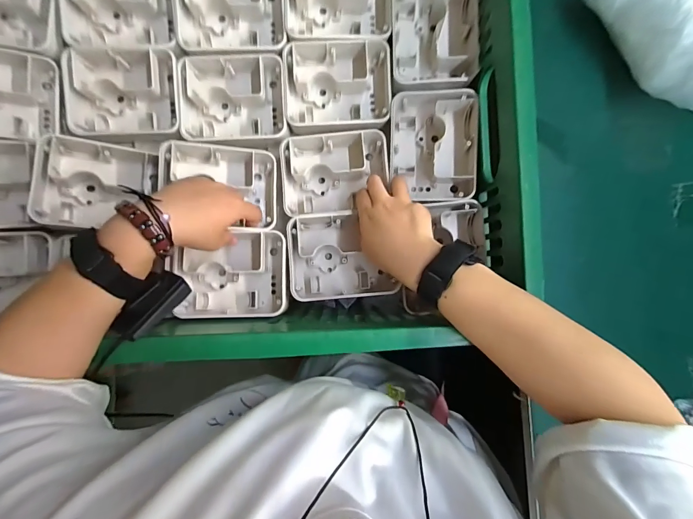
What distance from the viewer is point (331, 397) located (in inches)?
10.91

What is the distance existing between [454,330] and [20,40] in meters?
0.600

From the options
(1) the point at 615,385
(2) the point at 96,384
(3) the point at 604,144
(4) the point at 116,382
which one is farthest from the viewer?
(4) the point at 116,382

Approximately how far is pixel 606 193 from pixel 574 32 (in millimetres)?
192

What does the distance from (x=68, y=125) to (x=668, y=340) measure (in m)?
0.758

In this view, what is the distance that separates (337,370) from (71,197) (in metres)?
0.397

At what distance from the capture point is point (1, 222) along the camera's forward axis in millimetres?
407

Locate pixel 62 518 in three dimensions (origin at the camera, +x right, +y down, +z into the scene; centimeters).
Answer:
(-12.8, 11.7, 15.9)

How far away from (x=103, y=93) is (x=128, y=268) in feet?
0.913

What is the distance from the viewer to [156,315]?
326 millimetres

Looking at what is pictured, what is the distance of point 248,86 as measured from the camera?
458 millimetres

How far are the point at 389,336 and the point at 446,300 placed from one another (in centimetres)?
6.4

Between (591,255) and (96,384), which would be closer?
(96,384)

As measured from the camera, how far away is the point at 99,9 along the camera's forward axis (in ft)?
1.403

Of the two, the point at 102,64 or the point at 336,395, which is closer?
the point at 336,395

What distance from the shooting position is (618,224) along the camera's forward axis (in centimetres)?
41.9

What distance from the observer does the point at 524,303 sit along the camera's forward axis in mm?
295

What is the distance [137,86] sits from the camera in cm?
44.4

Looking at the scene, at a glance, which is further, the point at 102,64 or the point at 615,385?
the point at 102,64

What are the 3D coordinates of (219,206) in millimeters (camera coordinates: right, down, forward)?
(-122, -51, 340)

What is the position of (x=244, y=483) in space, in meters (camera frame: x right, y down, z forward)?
(-0.057, 0.126, 0.198)

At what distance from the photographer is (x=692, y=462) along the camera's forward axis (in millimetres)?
212

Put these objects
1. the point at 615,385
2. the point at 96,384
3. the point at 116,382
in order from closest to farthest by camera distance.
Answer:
the point at 615,385
the point at 96,384
the point at 116,382
